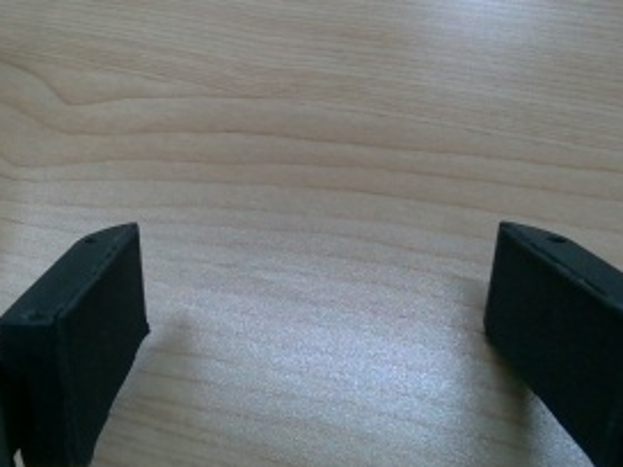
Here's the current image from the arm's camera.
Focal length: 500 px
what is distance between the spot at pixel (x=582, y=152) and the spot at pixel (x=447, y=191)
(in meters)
Just about 0.037 m.
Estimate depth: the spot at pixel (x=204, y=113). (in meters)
The depth is 0.142 m.
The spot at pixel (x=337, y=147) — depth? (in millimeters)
134 mm.
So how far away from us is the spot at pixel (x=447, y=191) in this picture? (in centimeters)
12.7 cm, roughly.
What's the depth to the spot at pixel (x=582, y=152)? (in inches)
I'd estimate 5.2 in.
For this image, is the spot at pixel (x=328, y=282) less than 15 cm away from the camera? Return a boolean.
True
